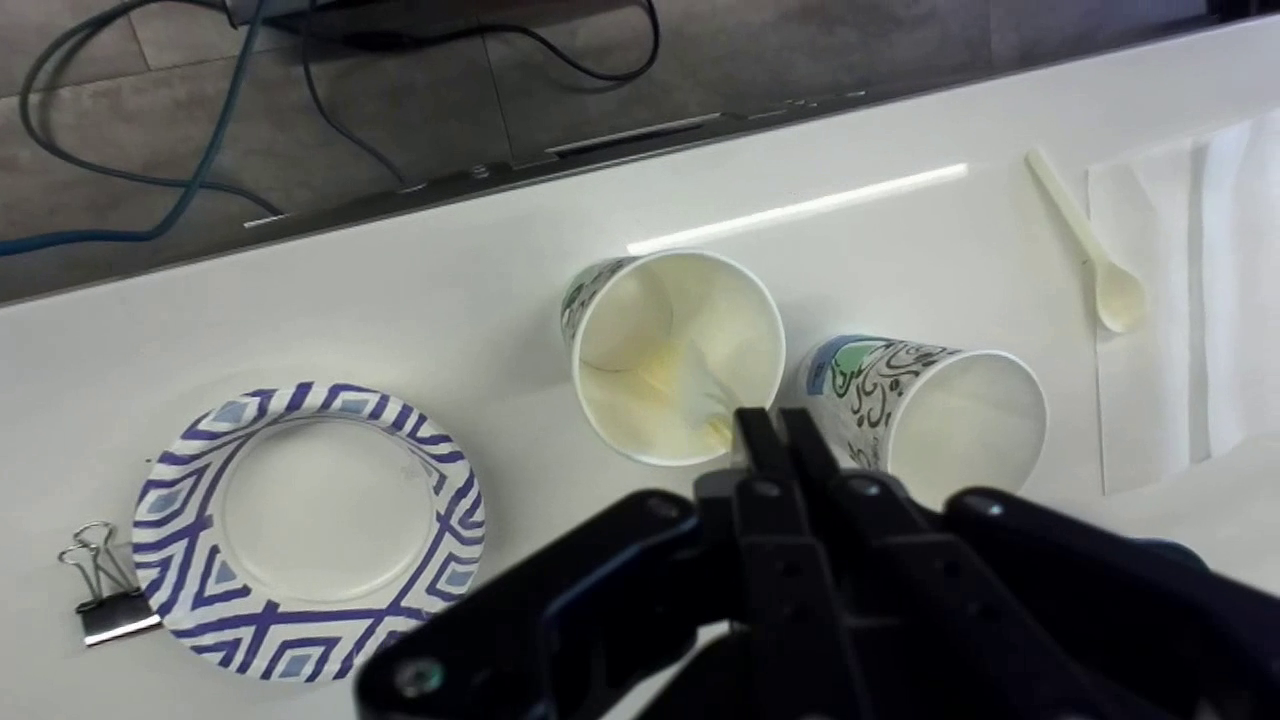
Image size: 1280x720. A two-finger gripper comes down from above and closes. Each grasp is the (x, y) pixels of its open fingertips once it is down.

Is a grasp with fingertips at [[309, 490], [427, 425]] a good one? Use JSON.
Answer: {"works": false, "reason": "too_narrow"}

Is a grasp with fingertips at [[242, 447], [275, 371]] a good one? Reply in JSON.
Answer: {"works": false, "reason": "finger_hits_object"}

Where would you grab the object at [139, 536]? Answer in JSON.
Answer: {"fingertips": [[135, 464], [249, 489]]}

